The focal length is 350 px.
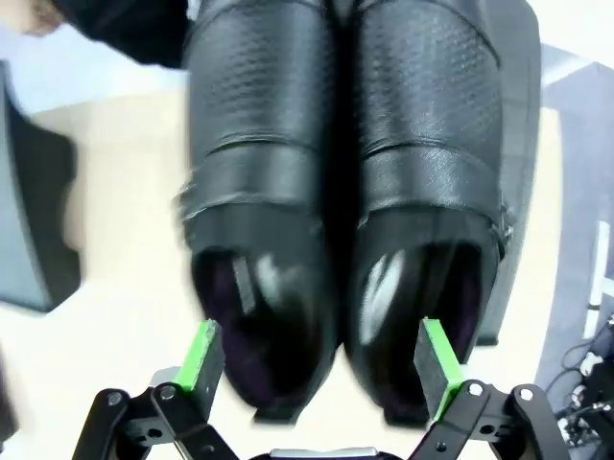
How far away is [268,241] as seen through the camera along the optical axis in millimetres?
146

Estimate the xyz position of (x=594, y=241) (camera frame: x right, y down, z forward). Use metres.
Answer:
(1.170, 0.021, 1.073)

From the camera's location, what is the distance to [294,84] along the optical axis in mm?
151

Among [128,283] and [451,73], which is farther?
[128,283]

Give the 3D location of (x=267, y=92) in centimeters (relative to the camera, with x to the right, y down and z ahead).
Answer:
(-1.9, -6.7, 15.0)

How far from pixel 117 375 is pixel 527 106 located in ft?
1.55

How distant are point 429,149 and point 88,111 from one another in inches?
13.96

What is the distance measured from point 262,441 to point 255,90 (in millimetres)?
343

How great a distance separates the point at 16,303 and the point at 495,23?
1.639 feet

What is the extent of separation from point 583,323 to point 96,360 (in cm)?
163.7

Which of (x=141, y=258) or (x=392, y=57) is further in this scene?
(x=141, y=258)

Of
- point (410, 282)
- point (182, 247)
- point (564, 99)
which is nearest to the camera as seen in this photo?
point (410, 282)

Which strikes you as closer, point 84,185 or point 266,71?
point 266,71

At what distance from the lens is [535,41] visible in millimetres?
169

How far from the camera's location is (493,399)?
87 millimetres

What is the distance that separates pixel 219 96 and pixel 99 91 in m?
0.27

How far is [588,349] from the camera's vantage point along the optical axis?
1.12 m

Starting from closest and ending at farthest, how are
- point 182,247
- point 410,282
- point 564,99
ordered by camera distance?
point 410,282 → point 182,247 → point 564,99

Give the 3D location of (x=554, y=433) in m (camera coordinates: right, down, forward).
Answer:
(0.067, 0.053, 0.065)

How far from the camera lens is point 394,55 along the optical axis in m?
0.15

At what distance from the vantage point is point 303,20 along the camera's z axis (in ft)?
0.49

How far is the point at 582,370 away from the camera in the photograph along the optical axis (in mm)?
1113

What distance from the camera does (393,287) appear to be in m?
0.14
